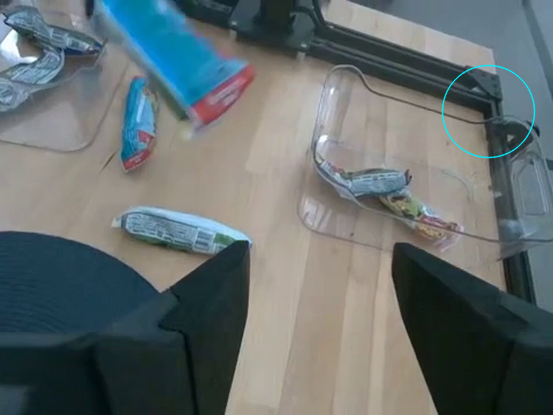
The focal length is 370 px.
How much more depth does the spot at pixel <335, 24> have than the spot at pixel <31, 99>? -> 0.175m.
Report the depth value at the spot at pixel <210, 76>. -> 0.165m.
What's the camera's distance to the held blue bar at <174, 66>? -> 0.164m.
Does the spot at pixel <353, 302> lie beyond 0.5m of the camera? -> No.
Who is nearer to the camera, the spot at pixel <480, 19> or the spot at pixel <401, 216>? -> The spot at pixel <401, 216>.
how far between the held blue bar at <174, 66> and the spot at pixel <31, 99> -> 0.354m.
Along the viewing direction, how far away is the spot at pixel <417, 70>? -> 0.596m.
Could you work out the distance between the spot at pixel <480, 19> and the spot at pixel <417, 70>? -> 2.541m.
